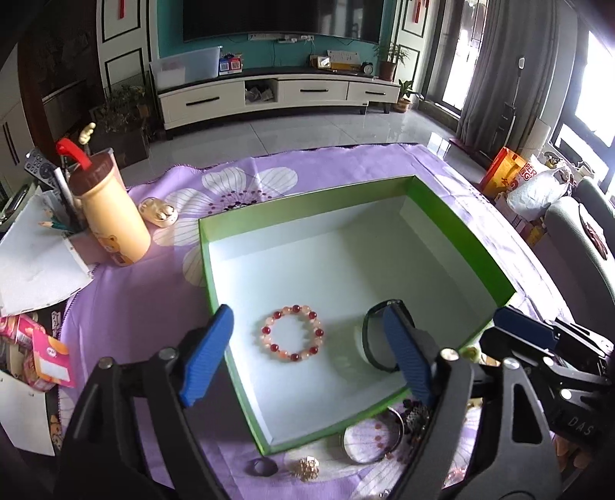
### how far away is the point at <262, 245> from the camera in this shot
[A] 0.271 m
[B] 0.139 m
[A] 0.271 m

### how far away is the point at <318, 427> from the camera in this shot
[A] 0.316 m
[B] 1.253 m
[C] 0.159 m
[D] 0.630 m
[C] 0.159 m

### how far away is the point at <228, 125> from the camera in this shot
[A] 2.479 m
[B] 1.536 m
[B] 1.536 m

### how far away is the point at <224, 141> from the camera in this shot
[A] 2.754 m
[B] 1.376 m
[B] 1.376 m

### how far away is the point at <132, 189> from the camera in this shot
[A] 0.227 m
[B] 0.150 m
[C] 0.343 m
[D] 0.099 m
[C] 0.343 m

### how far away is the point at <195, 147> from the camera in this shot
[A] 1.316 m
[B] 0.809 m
[A] 1.316 m

